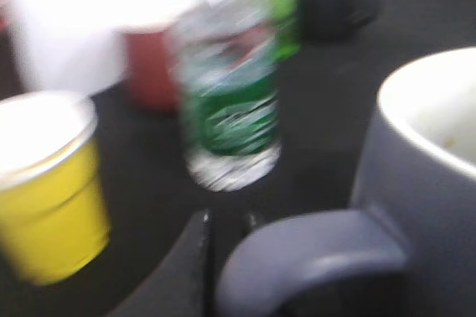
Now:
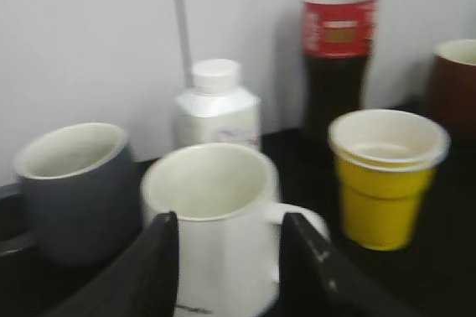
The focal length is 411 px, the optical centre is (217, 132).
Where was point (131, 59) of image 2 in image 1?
out of view
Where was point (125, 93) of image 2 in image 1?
out of view
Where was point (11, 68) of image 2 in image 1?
out of view
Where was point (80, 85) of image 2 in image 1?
out of view
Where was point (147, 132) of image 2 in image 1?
out of view
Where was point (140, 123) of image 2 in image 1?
out of view
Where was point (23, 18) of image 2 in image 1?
out of view
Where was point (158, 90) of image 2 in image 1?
out of view
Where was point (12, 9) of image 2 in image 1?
out of view
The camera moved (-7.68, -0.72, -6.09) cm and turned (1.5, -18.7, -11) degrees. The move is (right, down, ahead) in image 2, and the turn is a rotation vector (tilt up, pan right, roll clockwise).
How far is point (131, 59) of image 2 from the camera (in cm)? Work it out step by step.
Same point in image 1: out of view, so can't triangulate
Estimated depth ~ 39.9 cm
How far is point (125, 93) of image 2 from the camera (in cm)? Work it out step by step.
Same point in image 1: out of view, so can't triangulate
Estimated depth ~ 41.6 cm
